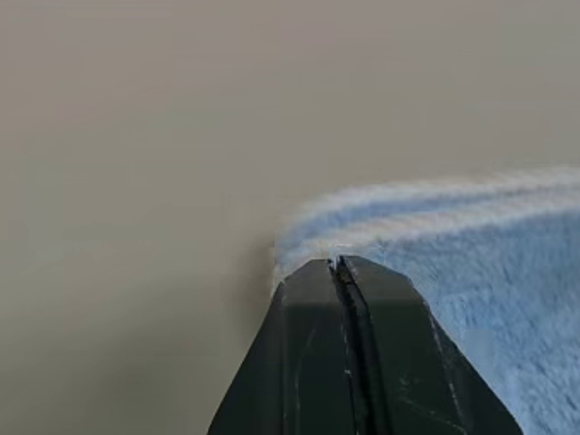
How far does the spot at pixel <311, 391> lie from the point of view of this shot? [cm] Looks like 6.5 centimeters.
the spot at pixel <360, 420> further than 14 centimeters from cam no
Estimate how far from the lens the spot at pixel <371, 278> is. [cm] Approximately 8.4 centimeters.
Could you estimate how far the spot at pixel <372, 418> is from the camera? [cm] It's 6.3 centimeters away.
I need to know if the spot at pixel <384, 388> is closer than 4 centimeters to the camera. no
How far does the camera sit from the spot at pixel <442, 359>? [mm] About 71 millimeters from the camera.
